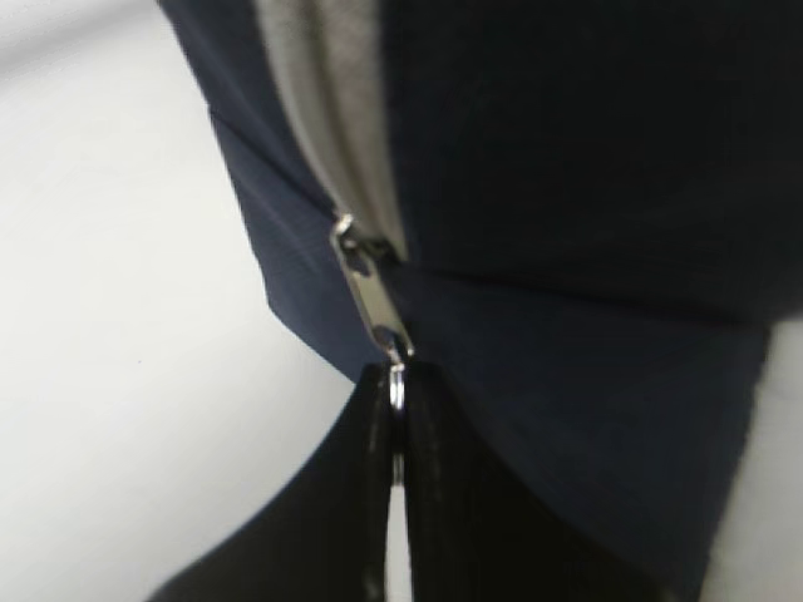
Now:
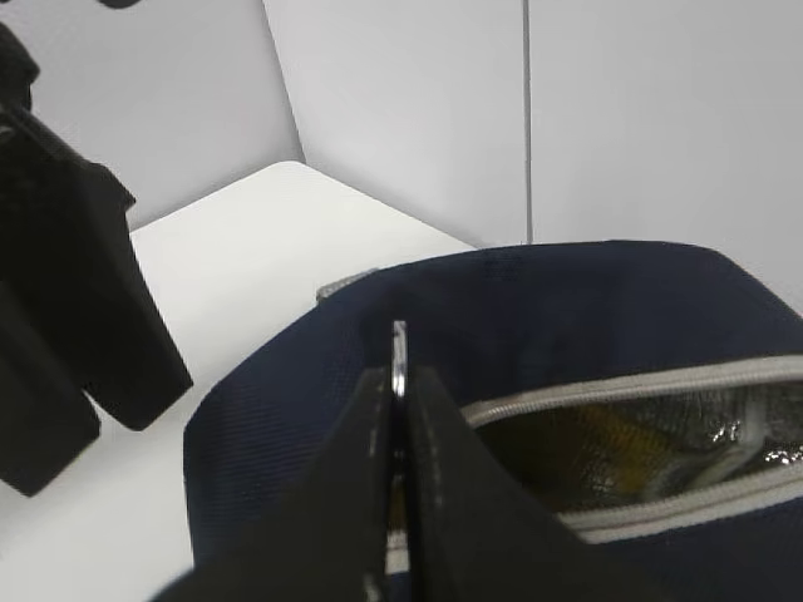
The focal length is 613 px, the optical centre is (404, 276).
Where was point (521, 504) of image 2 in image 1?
on the gripper
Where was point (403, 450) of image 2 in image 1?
on the gripper
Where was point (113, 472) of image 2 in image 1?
[10, 104]
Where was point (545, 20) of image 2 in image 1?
out of view
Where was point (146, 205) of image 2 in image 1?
out of view
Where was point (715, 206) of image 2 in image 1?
out of view
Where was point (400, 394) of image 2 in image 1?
on the gripper
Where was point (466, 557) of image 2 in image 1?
on the gripper
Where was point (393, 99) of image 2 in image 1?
out of view
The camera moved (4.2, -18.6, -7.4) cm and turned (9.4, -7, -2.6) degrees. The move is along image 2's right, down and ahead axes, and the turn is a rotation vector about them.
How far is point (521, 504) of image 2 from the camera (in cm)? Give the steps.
Match in image 1: it moves with the camera, so can't triangulate
Estimated depth ≈ 7.4 cm
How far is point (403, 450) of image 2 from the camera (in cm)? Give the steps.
Match in image 1: it moves with the camera, so can't triangulate
Estimated depth ≈ 10.0 cm
